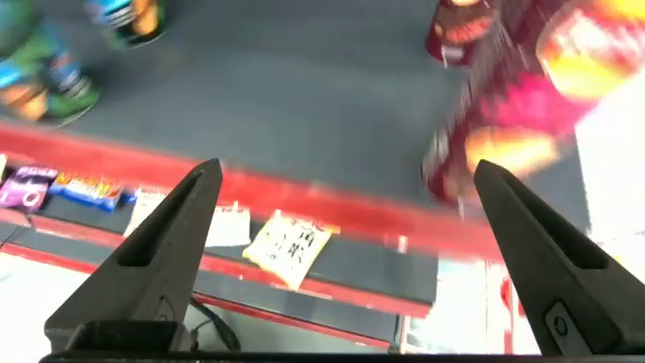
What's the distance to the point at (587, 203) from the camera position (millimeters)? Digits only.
258
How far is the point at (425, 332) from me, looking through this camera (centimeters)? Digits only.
103.3
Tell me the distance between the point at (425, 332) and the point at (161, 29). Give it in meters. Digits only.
1.051
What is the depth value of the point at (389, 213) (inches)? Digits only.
10.5
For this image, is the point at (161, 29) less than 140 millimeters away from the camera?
no
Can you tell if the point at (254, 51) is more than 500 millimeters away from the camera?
no
